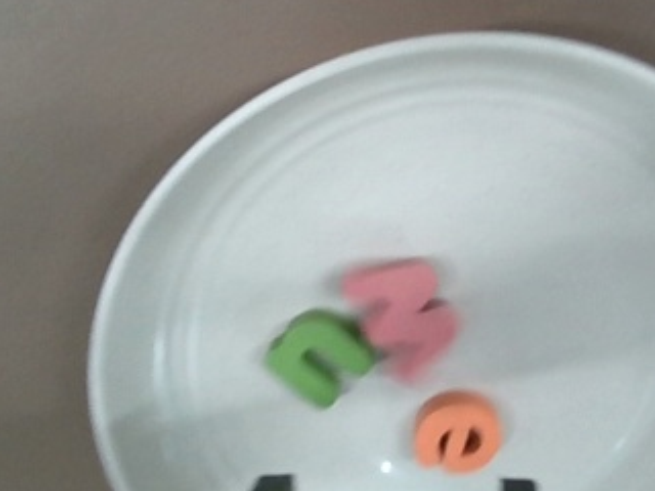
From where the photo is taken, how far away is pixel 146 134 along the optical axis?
214mm

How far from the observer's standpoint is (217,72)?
206 mm

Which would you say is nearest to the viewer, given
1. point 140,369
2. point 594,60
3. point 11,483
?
point 594,60

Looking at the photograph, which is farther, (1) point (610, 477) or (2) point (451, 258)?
(1) point (610, 477)

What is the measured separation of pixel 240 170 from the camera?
202 mm

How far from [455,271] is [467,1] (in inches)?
2.84

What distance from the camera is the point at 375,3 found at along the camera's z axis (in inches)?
7.76

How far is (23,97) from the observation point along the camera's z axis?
21.2cm

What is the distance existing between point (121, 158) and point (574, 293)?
128 mm

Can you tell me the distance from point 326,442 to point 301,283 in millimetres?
52

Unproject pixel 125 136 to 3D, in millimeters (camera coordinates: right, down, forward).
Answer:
(-51, -28, 214)

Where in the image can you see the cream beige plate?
(613, 213)

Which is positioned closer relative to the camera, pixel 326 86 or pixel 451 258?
pixel 326 86

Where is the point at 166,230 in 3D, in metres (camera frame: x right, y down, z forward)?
(-0.039, -0.004, 0.203)

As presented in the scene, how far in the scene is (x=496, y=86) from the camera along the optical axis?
19.1cm

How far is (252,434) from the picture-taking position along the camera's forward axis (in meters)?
0.238

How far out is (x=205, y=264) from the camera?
0.709ft
